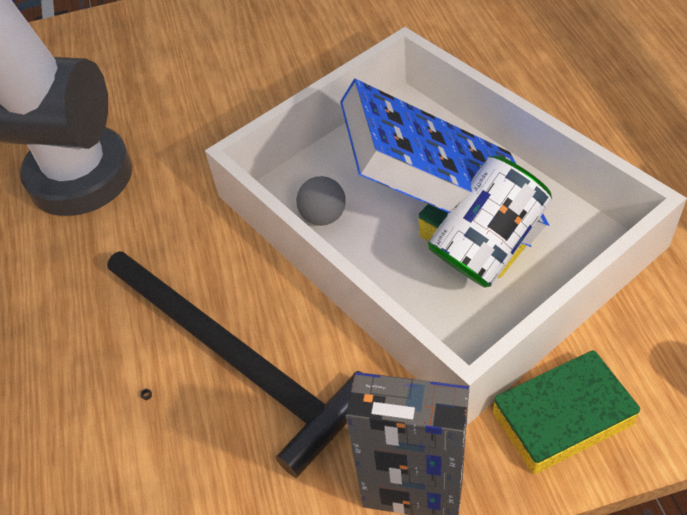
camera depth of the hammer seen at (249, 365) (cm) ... 77.5
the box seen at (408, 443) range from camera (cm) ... 58.4
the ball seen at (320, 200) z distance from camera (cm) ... 86.3
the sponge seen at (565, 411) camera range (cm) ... 71.0
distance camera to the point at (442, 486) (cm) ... 63.4
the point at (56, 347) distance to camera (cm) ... 83.7
